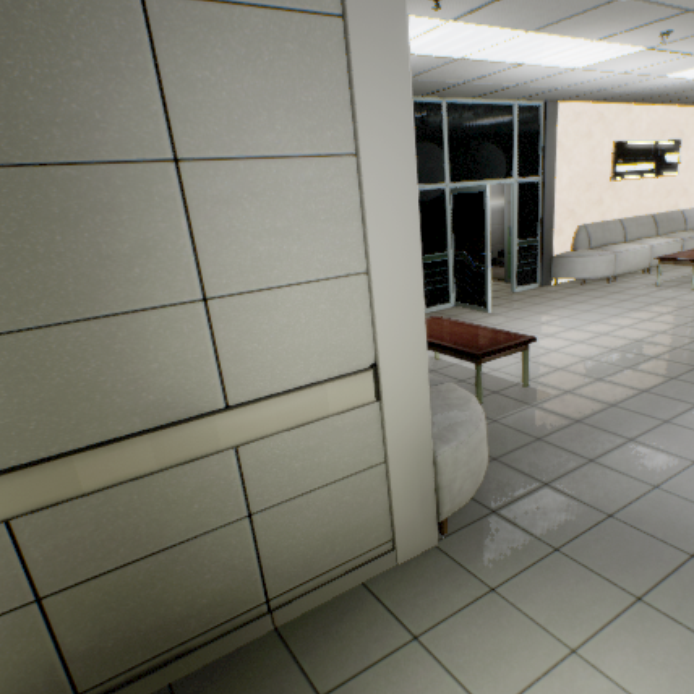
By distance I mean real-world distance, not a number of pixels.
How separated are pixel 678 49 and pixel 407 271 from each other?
6.08 meters

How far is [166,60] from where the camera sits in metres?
1.90

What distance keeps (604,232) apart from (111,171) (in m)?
10.7

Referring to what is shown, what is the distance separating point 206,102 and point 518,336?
12.8 ft

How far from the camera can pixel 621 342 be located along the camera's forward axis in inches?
245

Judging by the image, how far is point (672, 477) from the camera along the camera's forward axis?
327 centimetres

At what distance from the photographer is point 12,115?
173cm

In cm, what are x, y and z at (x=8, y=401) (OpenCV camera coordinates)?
(-111, 19, 183)

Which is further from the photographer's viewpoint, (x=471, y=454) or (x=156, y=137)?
(x=471, y=454)

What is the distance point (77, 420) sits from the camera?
193 cm

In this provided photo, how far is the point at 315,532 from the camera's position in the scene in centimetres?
252

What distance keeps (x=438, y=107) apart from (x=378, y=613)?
7.92 meters

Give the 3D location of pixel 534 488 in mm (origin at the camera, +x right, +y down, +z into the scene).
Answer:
(1287, 979, 3354)

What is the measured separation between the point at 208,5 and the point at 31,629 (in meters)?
2.32

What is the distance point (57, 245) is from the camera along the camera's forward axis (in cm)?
183

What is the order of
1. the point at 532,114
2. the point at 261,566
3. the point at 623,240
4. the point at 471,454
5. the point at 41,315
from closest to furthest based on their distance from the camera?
the point at 41,315 < the point at 261,566 < the point at 471,454 < the point at 532,114 < the point at 623,240

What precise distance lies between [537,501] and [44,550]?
2.67 m

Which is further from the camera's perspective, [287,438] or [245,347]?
[287,438]

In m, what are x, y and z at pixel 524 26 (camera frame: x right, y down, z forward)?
(1.67, -2.92, 4.96)

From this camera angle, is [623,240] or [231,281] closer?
[231,281]

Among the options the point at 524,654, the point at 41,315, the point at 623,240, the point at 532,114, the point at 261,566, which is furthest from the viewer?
the point at 623,240

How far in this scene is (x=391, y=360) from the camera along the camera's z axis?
253 centimetres

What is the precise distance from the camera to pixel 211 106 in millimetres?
1986
